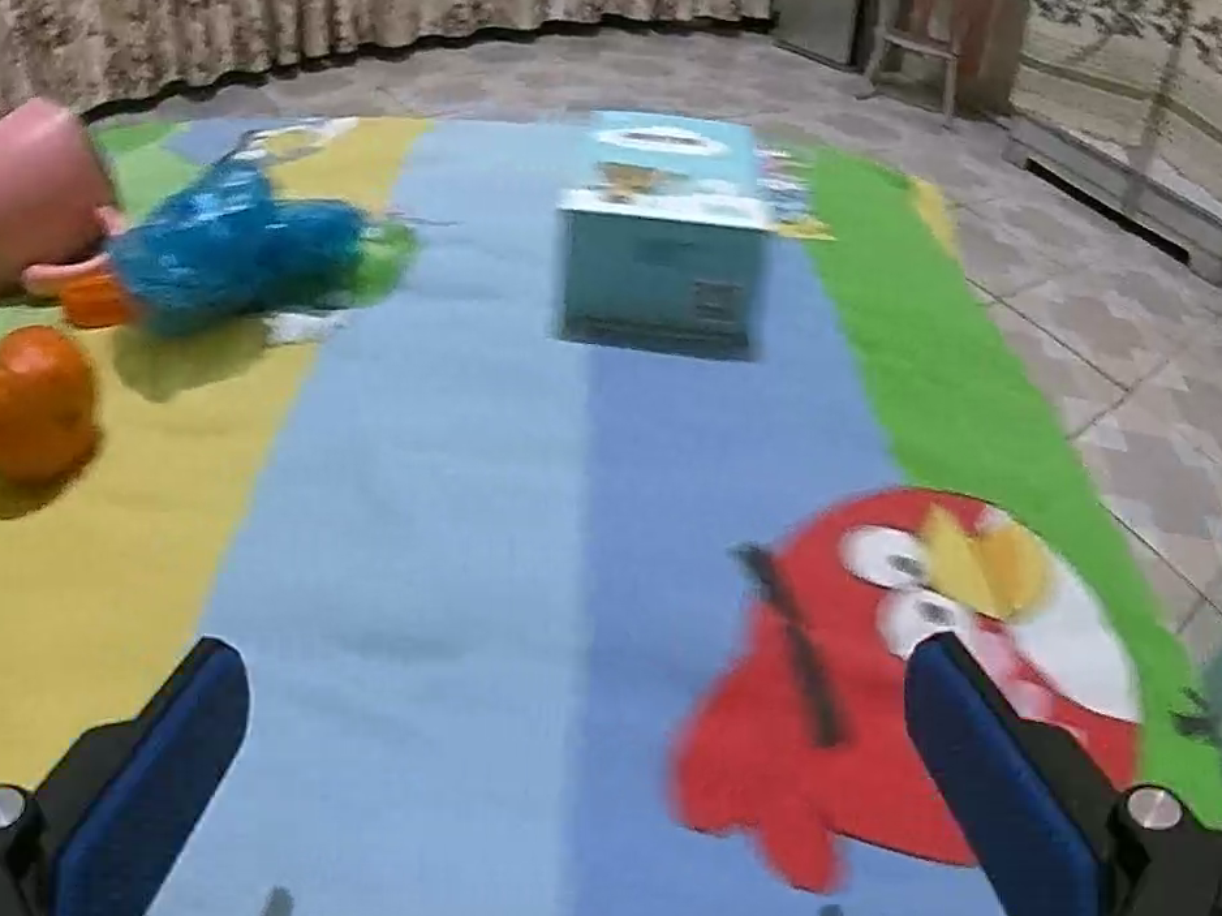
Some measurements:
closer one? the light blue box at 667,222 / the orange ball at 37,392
the orange ball
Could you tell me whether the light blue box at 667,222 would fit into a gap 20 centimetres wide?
yep
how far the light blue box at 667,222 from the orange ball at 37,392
approximately 20.7 centimetres
